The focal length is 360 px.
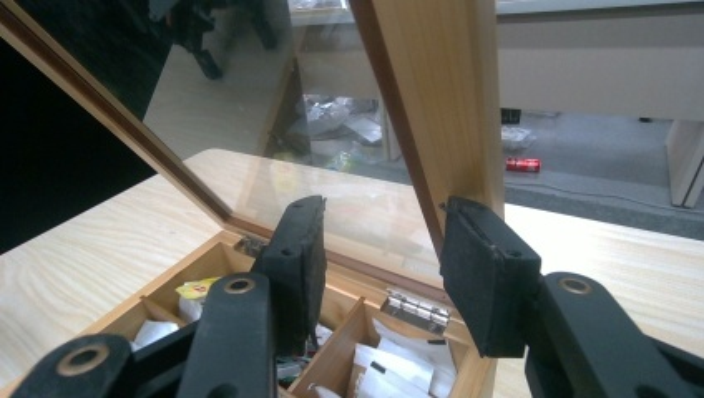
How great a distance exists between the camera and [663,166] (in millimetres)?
1490

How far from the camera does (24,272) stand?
16.54 inches

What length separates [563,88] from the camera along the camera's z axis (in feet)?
4.32

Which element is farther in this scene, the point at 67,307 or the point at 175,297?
the point at 67,307

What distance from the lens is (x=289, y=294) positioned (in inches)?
2.82

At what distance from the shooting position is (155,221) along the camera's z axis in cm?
47.3

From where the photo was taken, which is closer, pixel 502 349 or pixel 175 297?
pixel 502 349

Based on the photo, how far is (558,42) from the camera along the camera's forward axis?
1.24 metres

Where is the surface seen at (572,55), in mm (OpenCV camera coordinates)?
(768, -500, 1248)

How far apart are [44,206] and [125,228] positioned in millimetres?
546

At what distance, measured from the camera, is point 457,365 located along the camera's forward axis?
196 millimetres

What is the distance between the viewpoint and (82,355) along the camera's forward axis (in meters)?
0.05

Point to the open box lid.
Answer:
(432,125)

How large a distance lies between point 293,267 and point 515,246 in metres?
0.04

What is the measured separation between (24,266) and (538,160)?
67.47 inches

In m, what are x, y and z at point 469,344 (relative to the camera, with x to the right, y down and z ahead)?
(0.061, 0.075, 0.186)

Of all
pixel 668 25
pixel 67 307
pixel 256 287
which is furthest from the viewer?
pixel 668 25

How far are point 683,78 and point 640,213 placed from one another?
1.497 ft
